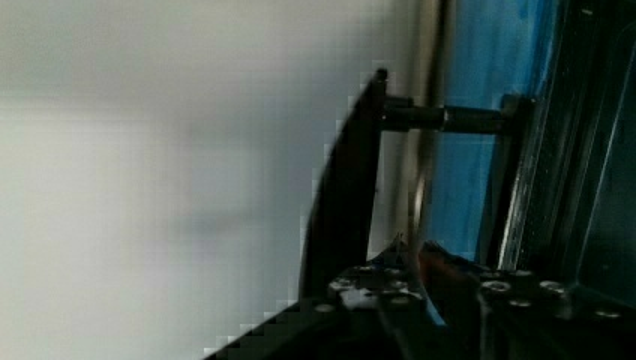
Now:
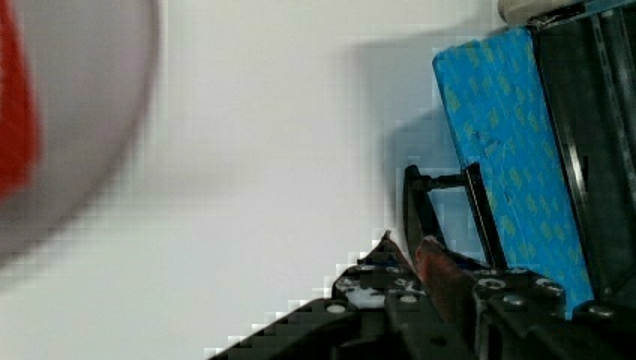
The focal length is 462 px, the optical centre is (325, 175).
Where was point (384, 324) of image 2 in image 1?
on the gripper
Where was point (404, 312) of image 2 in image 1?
on the gripper
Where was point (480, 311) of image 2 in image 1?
on the gripper
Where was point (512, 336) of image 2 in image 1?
on the gripper
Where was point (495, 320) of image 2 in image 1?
on the gripper
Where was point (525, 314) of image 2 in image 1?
on the gripper
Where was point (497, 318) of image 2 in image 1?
on the gripper
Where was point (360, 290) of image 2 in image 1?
on the gripper
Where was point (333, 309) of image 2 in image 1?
on the gripper
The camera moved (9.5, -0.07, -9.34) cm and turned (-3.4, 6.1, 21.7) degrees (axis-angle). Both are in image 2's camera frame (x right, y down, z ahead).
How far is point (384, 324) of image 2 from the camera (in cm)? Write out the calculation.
In image 1: it moves with the camera, so can't triangulate
Depth by eye ≈ 10.4 cm
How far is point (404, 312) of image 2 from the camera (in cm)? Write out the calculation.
In image 1: it moves with the camera, so can't triangulate
Depth by eye ≈ 10.4 cm
